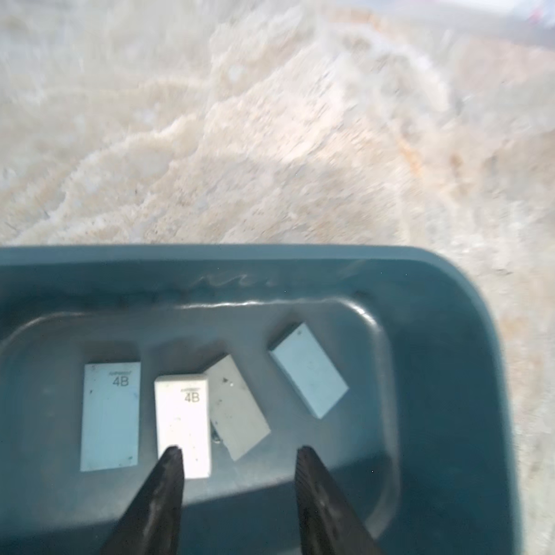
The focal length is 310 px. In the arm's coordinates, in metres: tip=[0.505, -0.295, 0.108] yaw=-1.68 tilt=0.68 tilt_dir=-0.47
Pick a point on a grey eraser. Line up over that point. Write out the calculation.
Grey eraser: at (236, 408)
Where the gripper would land: (210, 415)
Error right in the image ≈ 0.015 m
Error up in the image ≈ 0.001 m
Image right, in the arm's axes = (cos(yaw), sin(yaw)) = (cos(-1.68), sin(-1.68)) = (-0.109, -0.994)
Image up, in the arm's axes = (-sin(yaw), cos(yaw)) = (0.994, -0.109)
Move = error right × image right + error up × image up = 0.015 × (-0.109, -0.994) + 0.001 × (0.994, -0.109) = (-0.001, -0.015) m
Target = tip + move = (0.505, -0.295) + (-0.001, -0.015) = (0.504, -0.310) m
Distance to move = √((-0.001)² + (-0.015)²) = 0.015 m
Lined up before moving (within 0.02 m)? 0.015 < 0.02, so yes
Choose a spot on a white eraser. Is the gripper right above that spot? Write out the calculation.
White eraser: at (183, 422)
Where the gripper would land: (210, 415)
Error right in the image ≈ -0.012 m
Error up in the image ≈ -0.002 m
Image right, in the arm's axes = (cos(yaw), sin(yaw)) = (cos(-1.68), sin(-1.68)) = (-0.109, -0.994)
Image up, in the arm's axes = (-sin(yaw), cos(yaw)) = (0.994, -0.109)
Move = error right × image right + error up × image up = -0.012 × (-0.109, -0.994) + (-0.002) × (0.994, -0.109) = (-0.001, 0.012) m
Target = tip + move = (0.505, -0.295) + (-0.001, 0.012) = (0.504, -0.283) m
Distance to move = √((-0.001)² + 0.012²) = 0.012 m
Lined up (within 0.02 m)? 0.012 < 0.02, so yes
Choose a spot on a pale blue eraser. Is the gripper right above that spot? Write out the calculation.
Pale blue eraser: at (111, 417)
Where the gripper would land: (210, 415)
Error right in the image ≈ -0.044 m
Error up in the image ≈ 0.000 m
Image right, in the arm's axes = (cos(yaw), sin(yaw)) = (cos(-1.68), sin(-1.68)) = (-0.109, -0.994)
Image up, in the arm's axes = (-sin(yaw), cos(yaw)) = (0.994, -0.109)
Move = error right × image right + error up × image up = -0.044 × (-0.109, -0.994) + 0.000 × (0.994, -0.109) = (0.005, 0.044) m
Target = tip + move = (0.505, -0.295) + (0.005, 0.044) = (0.510, -0.251) m
Distance to move = √(0.005² + 0.044²) = 0.044 m
Lined up (within 0.02 m)? 0.044 ≥ 0.02, so no
